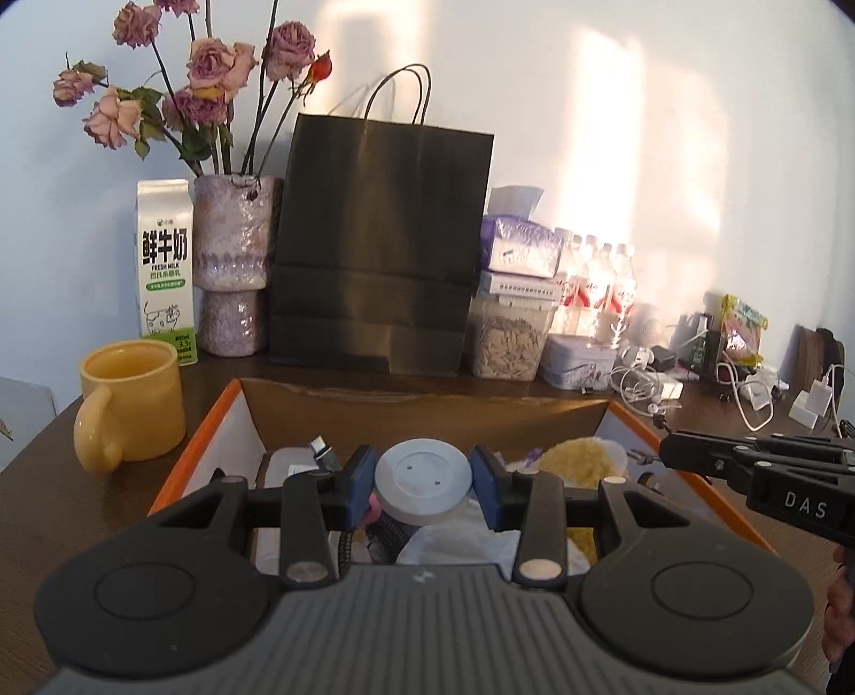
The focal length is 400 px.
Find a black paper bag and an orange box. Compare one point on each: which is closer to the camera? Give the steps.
Black paper bag: pixel (382, 246), depth: about 48.7 cm
Orange box: pixel (203, 428), depth: about 21.5 cm
Compare the depths: 21.5 < 48.7
Closer to the camera: orange box
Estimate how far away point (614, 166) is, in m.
0.59
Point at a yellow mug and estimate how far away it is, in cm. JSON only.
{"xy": [131, 404], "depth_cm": 24.7}
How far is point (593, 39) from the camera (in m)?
0.50
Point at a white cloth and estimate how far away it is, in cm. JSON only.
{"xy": [460, 540], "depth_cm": 19.0}
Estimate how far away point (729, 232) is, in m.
0.67
